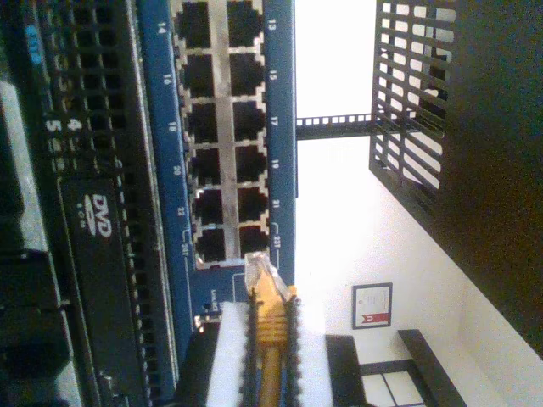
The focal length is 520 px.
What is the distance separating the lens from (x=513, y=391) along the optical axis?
381.6cm

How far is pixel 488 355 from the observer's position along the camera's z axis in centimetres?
419.6

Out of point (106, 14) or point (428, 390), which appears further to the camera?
point (428, 390)

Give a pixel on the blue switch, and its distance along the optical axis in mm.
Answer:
(157, 127), 159 mm

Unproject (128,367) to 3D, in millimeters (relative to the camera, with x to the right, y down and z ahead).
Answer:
(-51, 57, 177)

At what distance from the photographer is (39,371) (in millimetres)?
168

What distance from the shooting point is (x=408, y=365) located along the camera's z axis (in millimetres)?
4700

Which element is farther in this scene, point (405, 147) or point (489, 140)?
point (405, 147)

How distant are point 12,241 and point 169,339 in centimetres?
6.0

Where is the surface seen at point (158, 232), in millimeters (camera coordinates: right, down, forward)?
(-38, 10, 164)

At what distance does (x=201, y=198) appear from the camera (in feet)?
0.569

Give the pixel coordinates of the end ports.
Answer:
(212,245)

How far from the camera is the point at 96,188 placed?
0.501 feet

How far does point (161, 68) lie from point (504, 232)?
0.268 metres

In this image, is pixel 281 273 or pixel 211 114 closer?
pixel 211 114

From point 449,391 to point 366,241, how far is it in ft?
4.524

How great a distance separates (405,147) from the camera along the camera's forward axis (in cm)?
52.2

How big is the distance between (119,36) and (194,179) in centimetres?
4.9

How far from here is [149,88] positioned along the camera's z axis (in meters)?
0.155

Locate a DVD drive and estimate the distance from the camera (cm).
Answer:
(98, 220), 15.6 cm

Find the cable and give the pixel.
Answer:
(271, 339)
